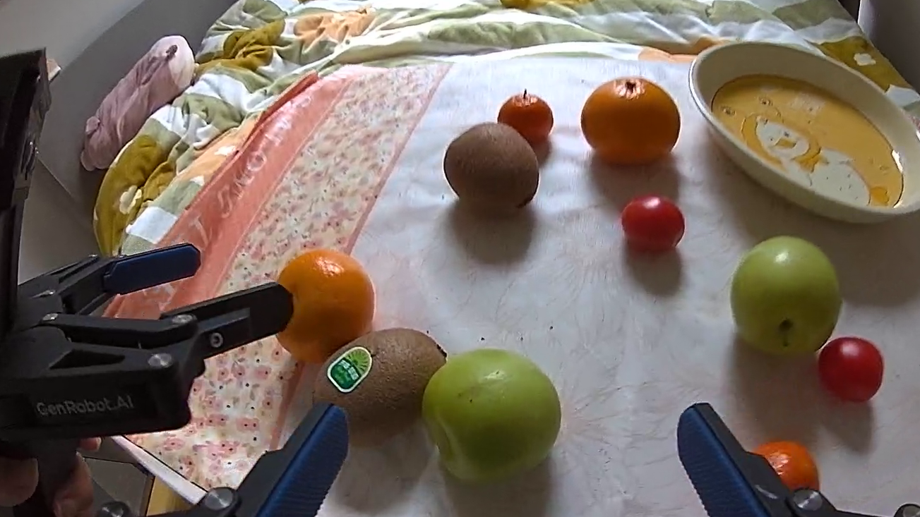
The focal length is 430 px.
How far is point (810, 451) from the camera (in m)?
0.152
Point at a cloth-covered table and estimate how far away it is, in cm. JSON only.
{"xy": [580, 301], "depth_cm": 21.4}
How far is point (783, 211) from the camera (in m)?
0.223
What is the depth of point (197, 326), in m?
0.102
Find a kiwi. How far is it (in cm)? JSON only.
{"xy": [379, 375], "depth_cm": 16.9}
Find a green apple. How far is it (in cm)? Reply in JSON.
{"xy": [492, 413], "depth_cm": 14.3}
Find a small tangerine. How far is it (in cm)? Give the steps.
Pixel: (524, 118)
Edges: (506, 100), (551, 132)
Size in pixels = sqrt((551 - 506)**2 + (132 - 100)**2) = 55 px
Actual size ~ 3.6 cm
Distance from the camera = focal length * actual size / size in pixels = 430 * 3.6 / 55 = 28.1 cm
